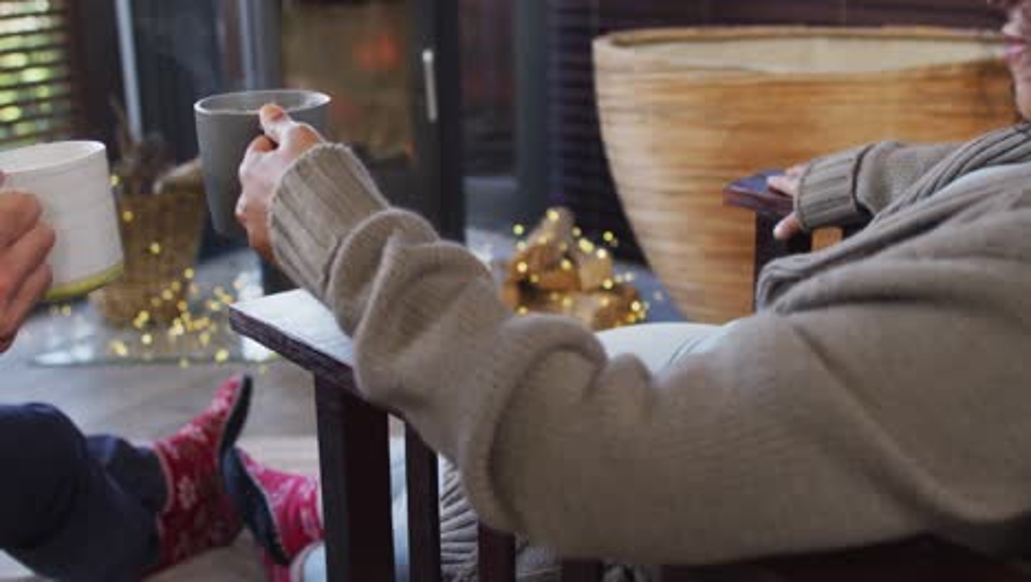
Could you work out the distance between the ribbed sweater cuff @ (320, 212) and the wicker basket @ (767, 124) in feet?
Just about 4.6 ft.

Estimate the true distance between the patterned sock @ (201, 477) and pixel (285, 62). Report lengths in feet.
Roughly 3.6 ft.

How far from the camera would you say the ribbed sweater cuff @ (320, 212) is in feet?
About 4.9 ft from the camera.

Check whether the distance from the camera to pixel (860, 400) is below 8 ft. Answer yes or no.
yes

